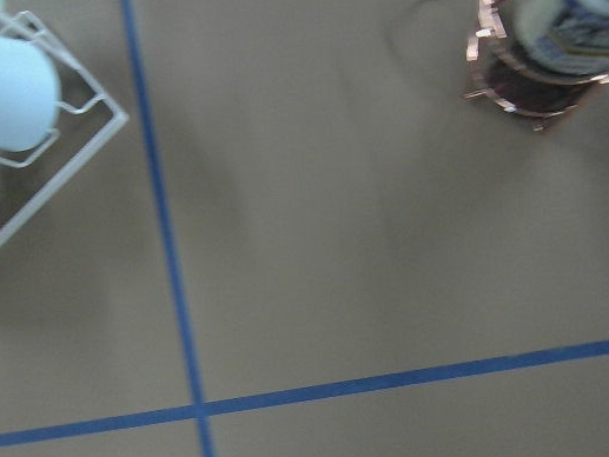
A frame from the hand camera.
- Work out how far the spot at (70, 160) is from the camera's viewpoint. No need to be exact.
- Maybe 46cm.
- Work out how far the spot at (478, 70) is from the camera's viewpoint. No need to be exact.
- Maybe 40cm.
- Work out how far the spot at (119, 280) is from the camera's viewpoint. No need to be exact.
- Maybe 45cm.
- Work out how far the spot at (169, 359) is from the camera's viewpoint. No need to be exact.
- Maybe 44cm.
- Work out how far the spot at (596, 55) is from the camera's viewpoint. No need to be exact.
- Maybe 30cm.
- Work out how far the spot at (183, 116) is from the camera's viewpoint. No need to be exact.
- Maybe 45cm.
